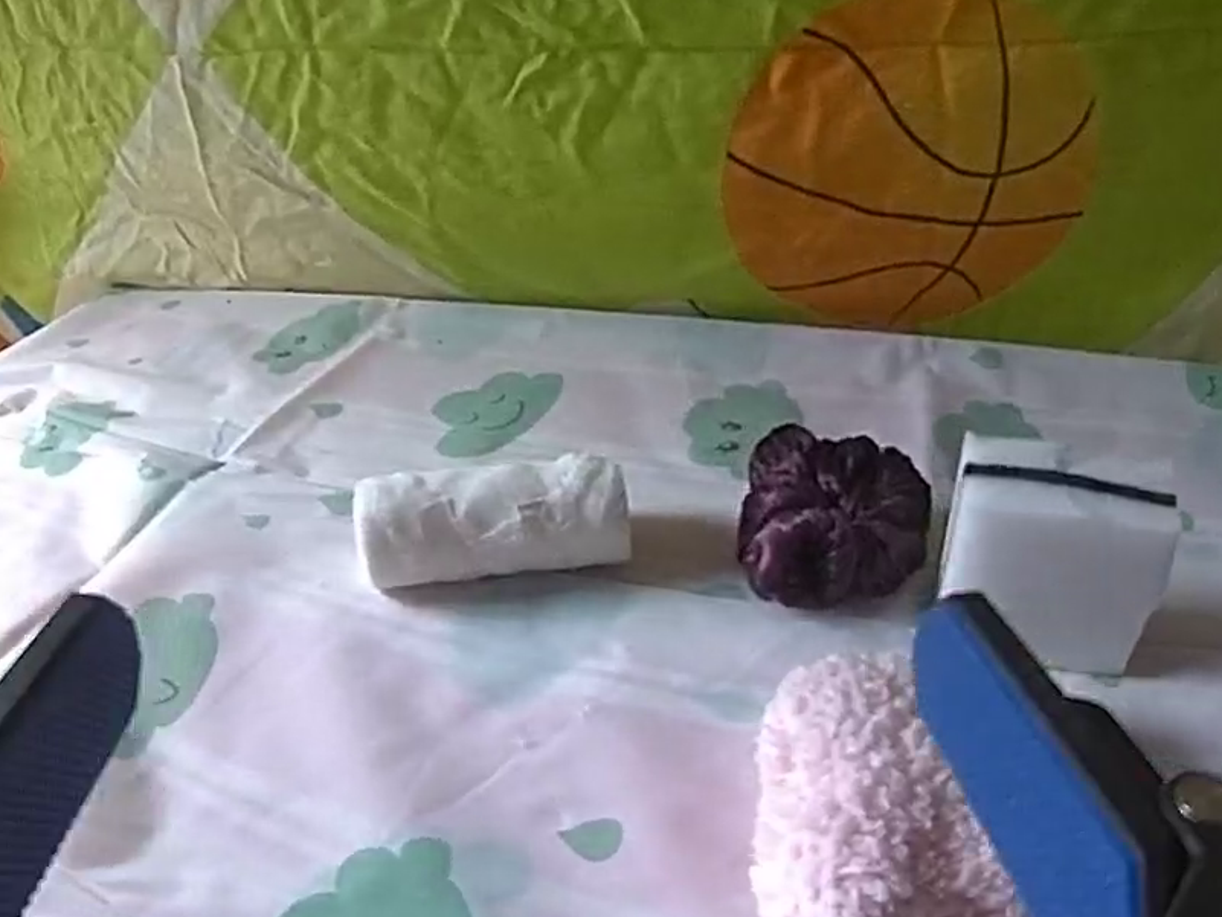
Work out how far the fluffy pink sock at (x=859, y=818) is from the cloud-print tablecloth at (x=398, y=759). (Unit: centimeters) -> Roughly 11.3 cm.
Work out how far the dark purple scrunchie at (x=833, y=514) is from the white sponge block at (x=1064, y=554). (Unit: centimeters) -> Roughly 6.7 cm.
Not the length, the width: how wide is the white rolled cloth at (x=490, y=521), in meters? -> Roughly 0.033 m.
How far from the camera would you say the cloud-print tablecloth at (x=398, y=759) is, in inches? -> Roughly 8.3 in.
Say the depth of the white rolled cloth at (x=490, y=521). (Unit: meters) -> Roughly 0.259 m.
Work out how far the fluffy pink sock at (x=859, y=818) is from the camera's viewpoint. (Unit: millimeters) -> Roughly 146 mm.
